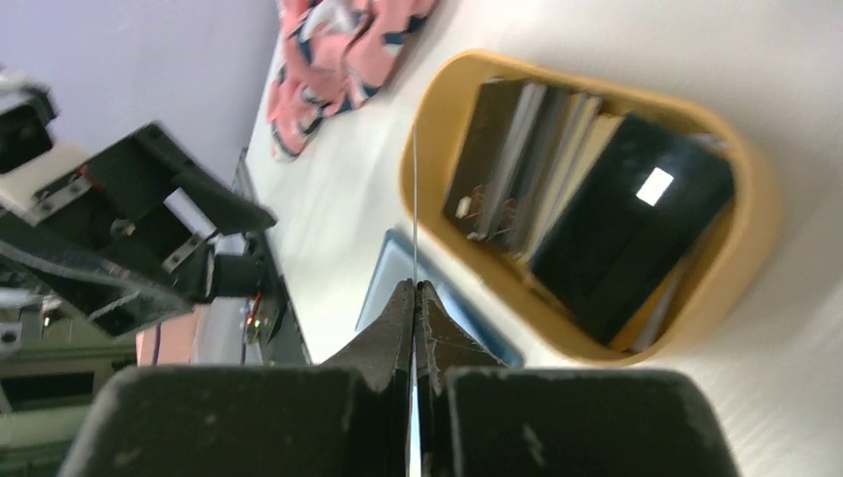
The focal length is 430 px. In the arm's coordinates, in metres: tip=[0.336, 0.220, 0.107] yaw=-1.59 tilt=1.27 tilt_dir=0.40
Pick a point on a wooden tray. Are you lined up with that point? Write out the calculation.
Wooden tray: at (739, 243)
Where the gripper would land if lowered straight down: (555, 294)
Error right in the picture ≈ 0.078 m
Error up in the picture ≈ 0.012 m
Picture right, in the arm's axes = (cos(yaw), sin(yaw)) = (cos(-1.59), sin(-1.59)) = (-0.019, -1.000)
Picture up, in the arm's axes = (-sin(yaw), cos(yaw)) = (1.000, -0.019)
Move = error right × picture right + error up × picture up = 0.078 × (-0.019, -1.000) + 0.012 × (1.000, -0.019) = (0.011, -0.078) m
Target = tip + move = (0.336, 0.220) + (0.011, -0.078) = (0.347, 0.142) m
Length of the move = √(0.011² + (-0.078)²) = 0.079 m
Lined up (within 0.02 m)? 0.079 ≥ 0.02, so no
